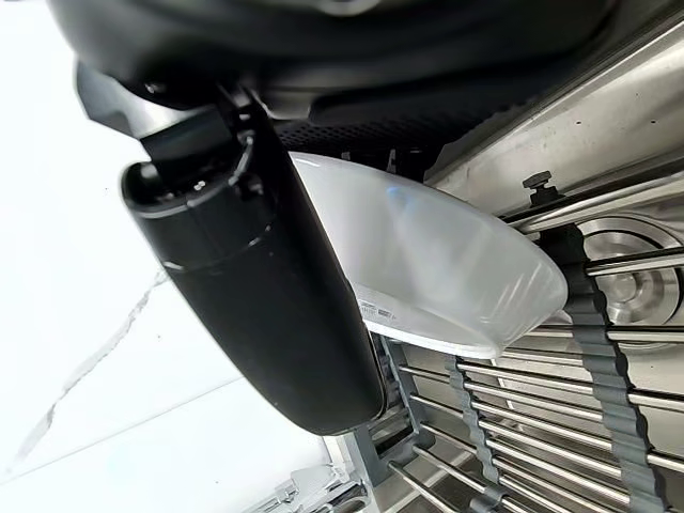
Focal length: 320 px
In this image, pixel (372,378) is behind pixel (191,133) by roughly 34 millimeters.
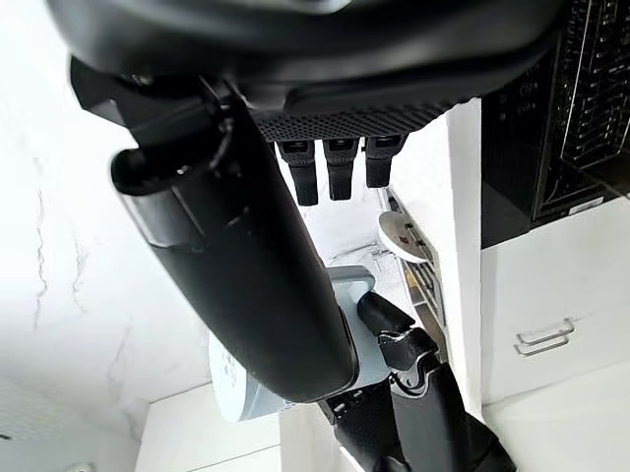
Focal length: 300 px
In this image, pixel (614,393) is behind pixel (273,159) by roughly 858 millimeters.
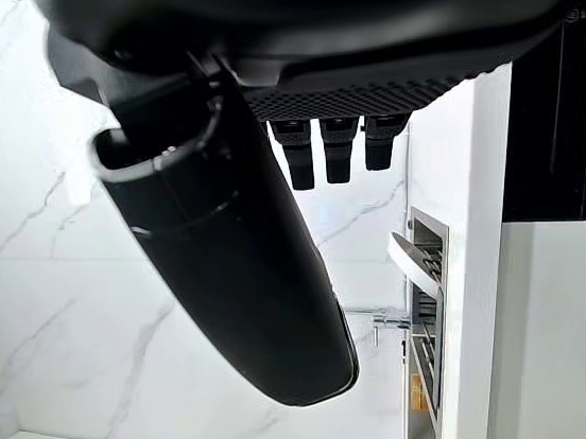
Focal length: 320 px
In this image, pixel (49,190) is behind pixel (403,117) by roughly 1013 millimeters.
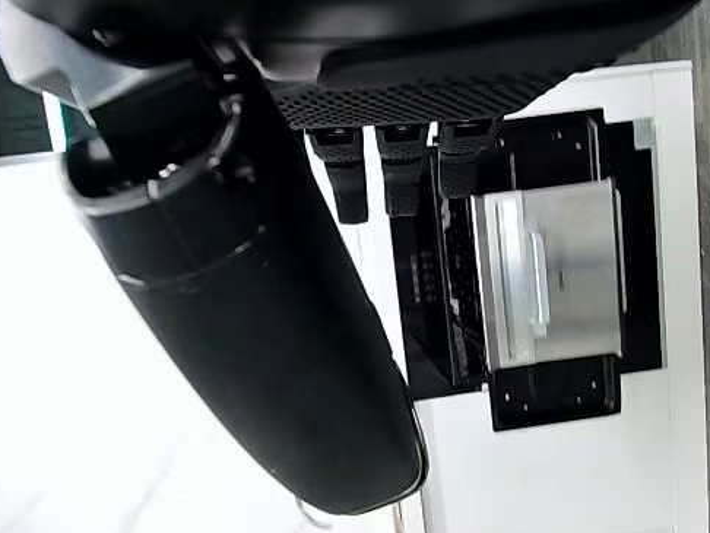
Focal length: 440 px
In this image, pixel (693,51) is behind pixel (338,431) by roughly 959 millimeters.
